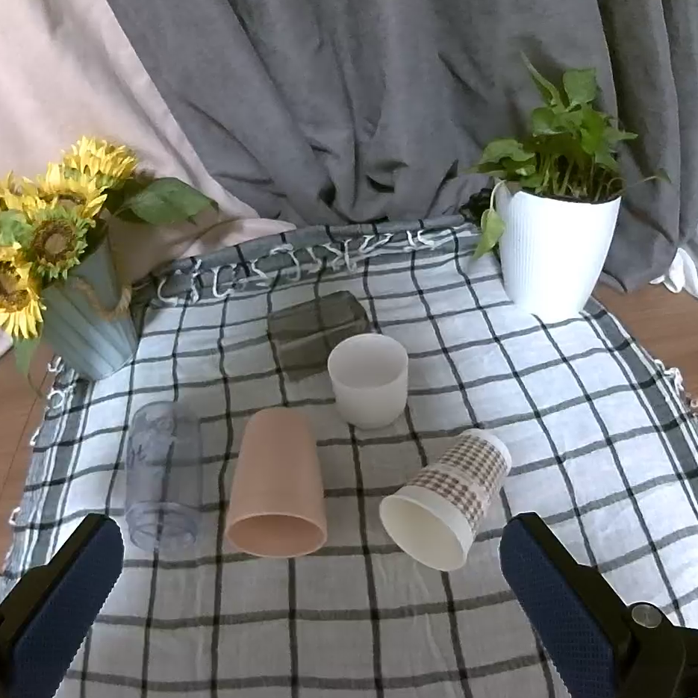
Which direction, right or left, would a robot push the white cup at pixel (367, 365) to get it to the white plant pot at pixel (554, 247)? Answer in JSON.
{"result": "right"}
Would the gripper, opening to 100 mm, be too small for the white cup at pixel (367, 365)? Answer in JSON.
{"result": false}
Is the white plant pot at pixel (554, 247) a place that the checked cloth at pixel (342, 681) reaches by moving closer to the camera or farther from the camera? Answer in JSON.
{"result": "farther"}
On screen, relative to the checked paper cup at pixel (434, 516), is the white cup at pixel (367, 365) up or down? Answer in JSON.
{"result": "up"}
